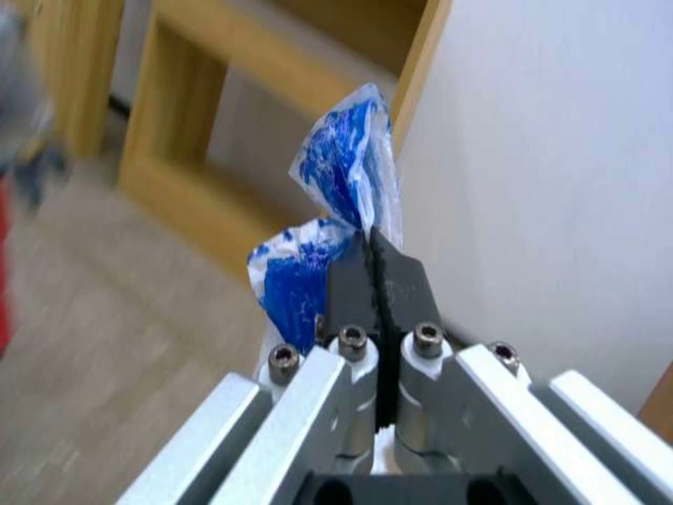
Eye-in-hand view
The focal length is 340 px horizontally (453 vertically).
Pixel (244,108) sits 125.3 cm from the camera.
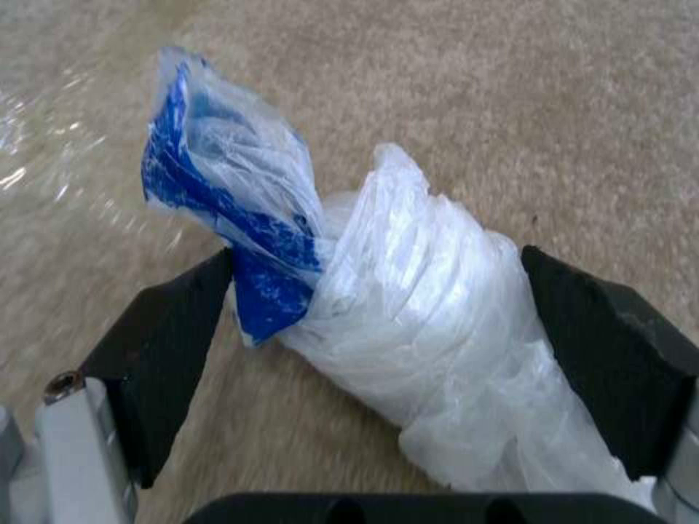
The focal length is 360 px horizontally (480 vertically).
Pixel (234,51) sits 23.1 cm from the camera.
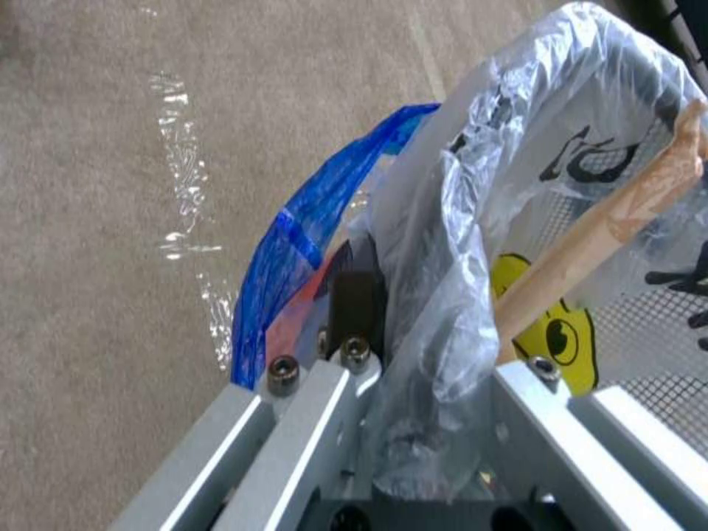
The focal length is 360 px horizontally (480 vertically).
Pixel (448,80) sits 79.2 cm from the camera.
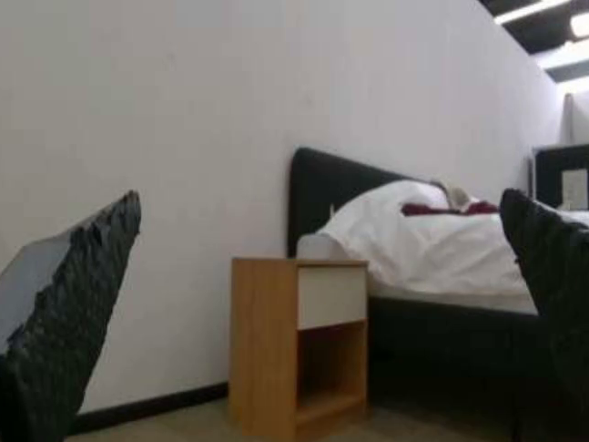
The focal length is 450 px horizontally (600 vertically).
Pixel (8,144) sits 122.2 cm from the camera.
